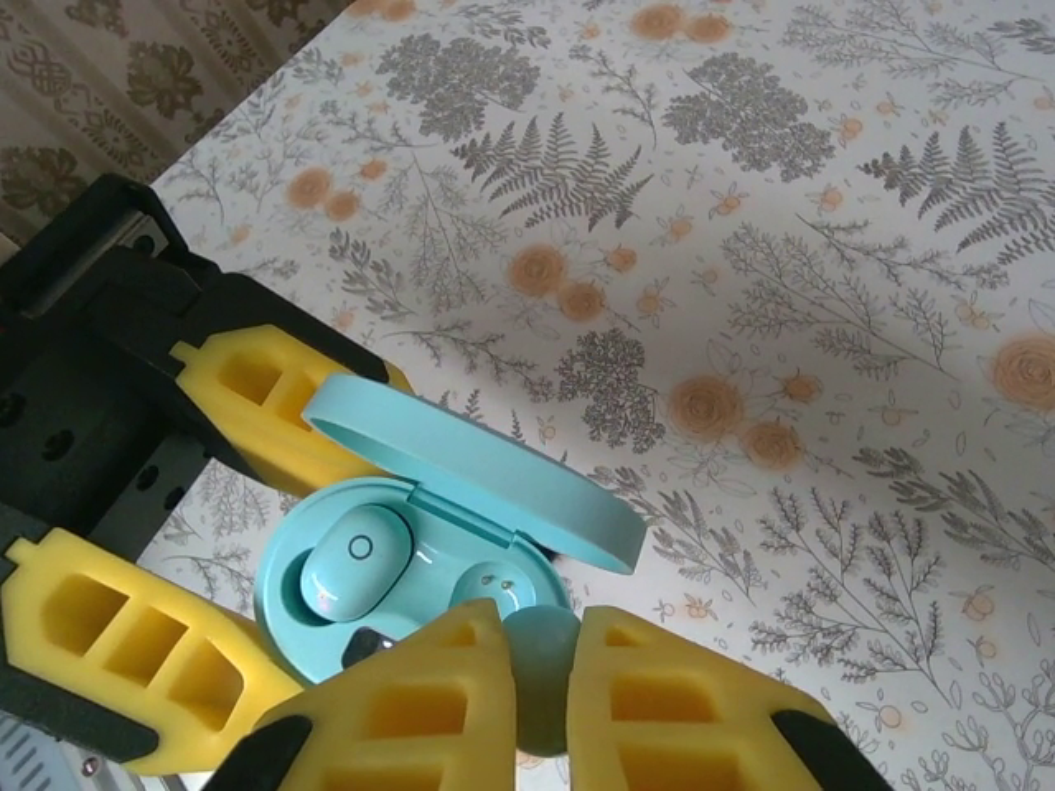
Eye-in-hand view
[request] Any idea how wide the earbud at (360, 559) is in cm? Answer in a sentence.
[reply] Measured across, the earbud at (360, 559) comes to 1.4 cm.
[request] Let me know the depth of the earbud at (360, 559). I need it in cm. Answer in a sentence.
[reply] The estimated depth of the earbud at (360, 559) from the camera is 10.8 cm.
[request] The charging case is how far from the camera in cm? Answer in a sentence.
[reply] In this image, the depth of the charging case is roughly 8.7 cm.
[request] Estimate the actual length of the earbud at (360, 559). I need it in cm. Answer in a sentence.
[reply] Measured along its longest side, the earbud at (360, 559) is about 2.1 cm.
